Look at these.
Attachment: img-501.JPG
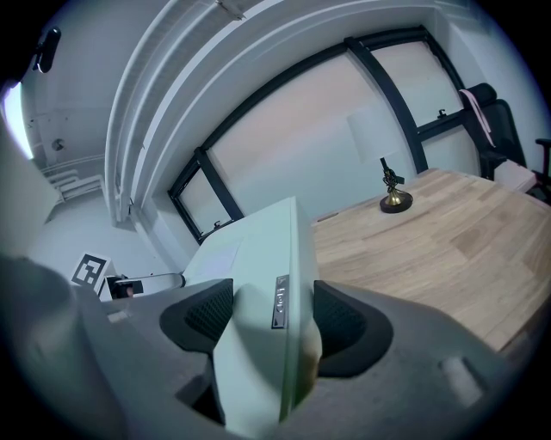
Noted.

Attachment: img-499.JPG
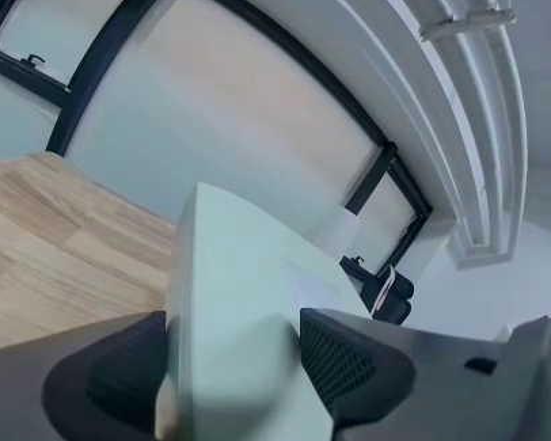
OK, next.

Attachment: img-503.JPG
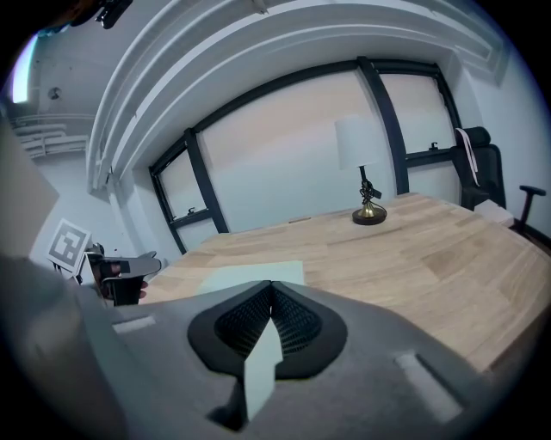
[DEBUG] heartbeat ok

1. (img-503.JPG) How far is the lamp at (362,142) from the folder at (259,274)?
It comes to 45.5 centimetres.
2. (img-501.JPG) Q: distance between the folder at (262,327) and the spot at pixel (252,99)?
I get 125.7 centimetres.
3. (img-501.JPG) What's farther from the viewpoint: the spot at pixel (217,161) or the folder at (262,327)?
The spot at pixel (217,161) is deeper.
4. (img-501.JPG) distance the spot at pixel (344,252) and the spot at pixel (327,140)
Roughly 80.9 centimetres.
